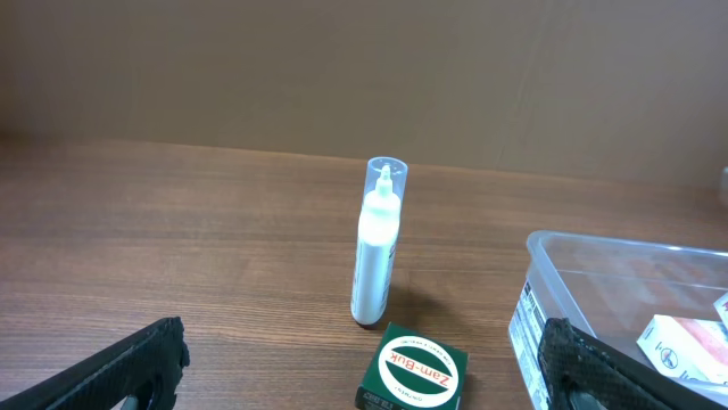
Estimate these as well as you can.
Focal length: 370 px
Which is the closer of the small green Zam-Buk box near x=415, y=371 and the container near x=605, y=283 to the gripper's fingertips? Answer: The small green Zam-Buk box
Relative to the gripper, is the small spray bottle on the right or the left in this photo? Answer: Right
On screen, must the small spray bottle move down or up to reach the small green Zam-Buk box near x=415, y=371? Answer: Down
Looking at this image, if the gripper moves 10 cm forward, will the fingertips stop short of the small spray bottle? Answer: Yep
